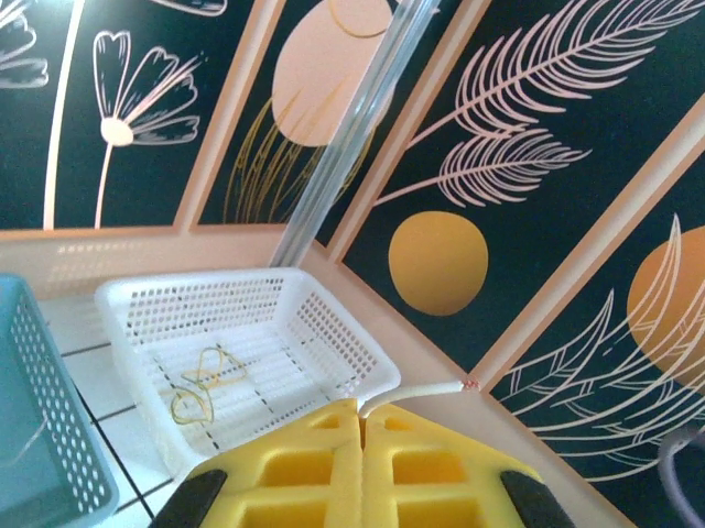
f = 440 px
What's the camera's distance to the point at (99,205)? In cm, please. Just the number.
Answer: 53.7
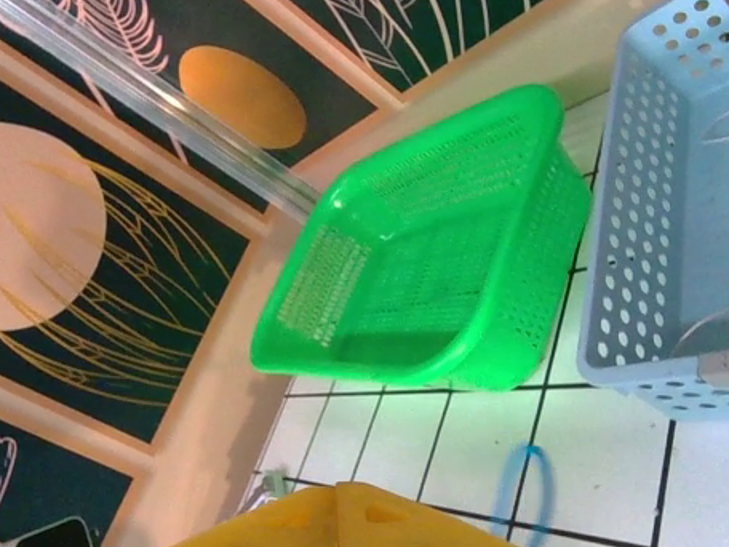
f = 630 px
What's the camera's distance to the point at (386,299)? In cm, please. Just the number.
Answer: 70.9
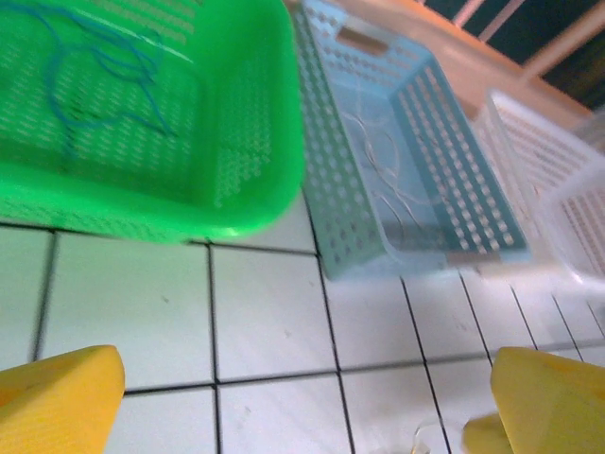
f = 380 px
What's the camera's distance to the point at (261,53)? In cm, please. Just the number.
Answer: 30.3
